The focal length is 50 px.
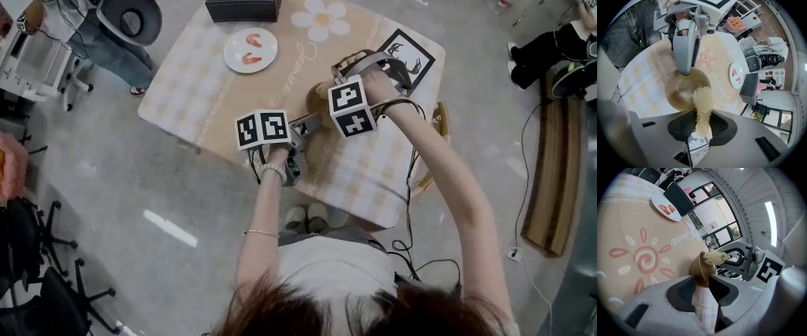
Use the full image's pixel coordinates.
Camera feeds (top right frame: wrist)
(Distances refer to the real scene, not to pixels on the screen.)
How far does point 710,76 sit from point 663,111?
0.224m

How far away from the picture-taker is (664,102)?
0.137m

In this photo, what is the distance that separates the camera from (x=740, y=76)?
27.6 centimetres

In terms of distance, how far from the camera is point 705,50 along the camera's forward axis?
0.626 ft

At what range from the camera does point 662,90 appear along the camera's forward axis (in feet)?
0.443

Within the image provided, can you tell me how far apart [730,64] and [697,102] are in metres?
0.273

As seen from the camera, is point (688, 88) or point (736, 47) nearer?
point (688, 88)

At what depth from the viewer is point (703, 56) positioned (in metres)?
0.187

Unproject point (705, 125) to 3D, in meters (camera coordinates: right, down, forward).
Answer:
(0.005, 0.087, 0.087)

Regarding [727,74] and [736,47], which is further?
[736,47]

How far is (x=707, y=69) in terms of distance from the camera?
19.5cm

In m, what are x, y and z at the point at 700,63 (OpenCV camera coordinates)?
(-0.009, -0.082, 0.183)

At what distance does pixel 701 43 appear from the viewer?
0.182 metres

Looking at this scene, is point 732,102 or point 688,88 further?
point 732,102

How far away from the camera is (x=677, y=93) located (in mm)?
141

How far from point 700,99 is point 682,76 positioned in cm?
8.9

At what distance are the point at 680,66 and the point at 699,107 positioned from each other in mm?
86

